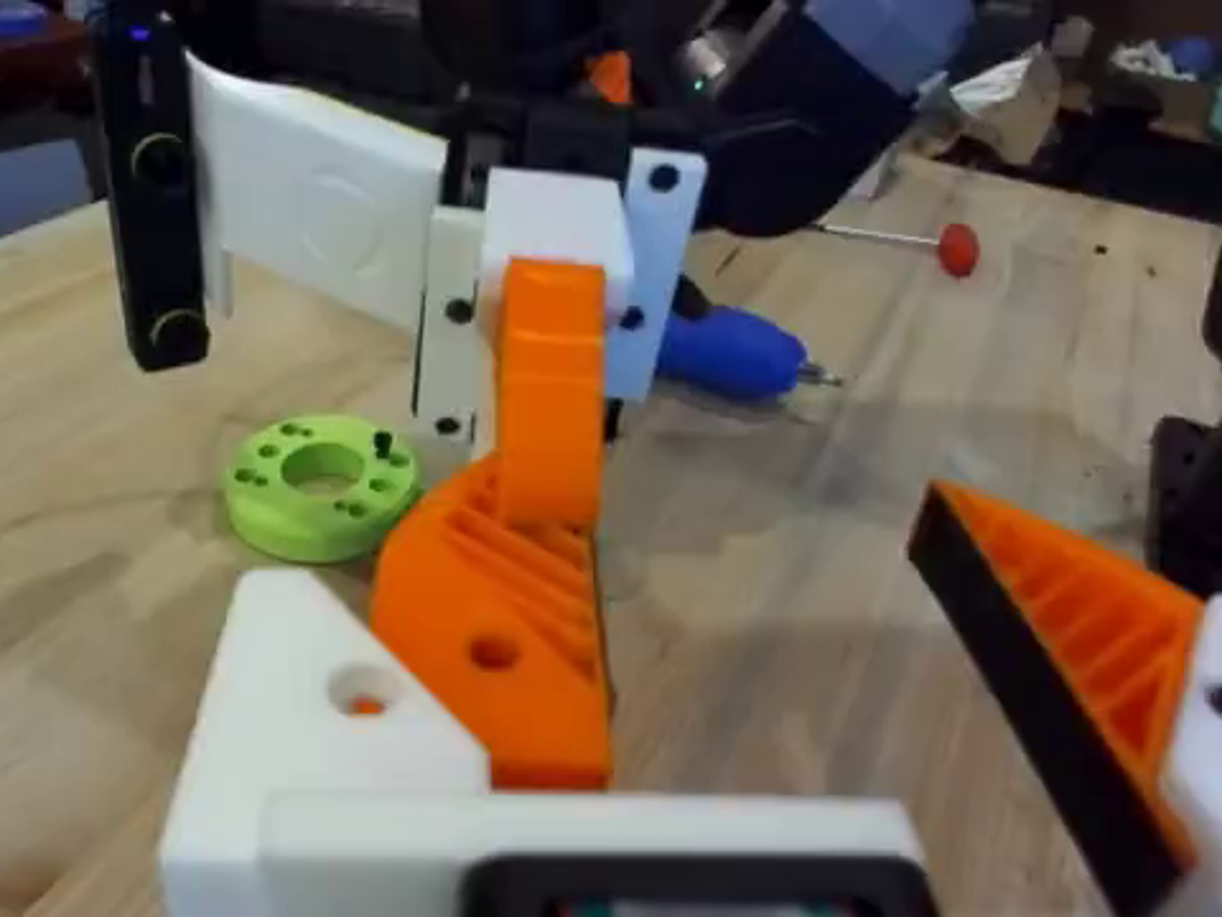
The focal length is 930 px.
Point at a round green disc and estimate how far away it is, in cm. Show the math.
Position in the image: (319, 480)
Opposite edges: (222, 489), (418, 489)
Size in the image = 418 - 222 = 196 px
Actual size ~ 8.6 cm
Depth = focal length * actual size / size in the image = 930 * 8.6 / 196 = 40.8 cm
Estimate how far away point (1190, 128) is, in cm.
151.3
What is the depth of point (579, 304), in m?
0.174
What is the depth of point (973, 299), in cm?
64.6
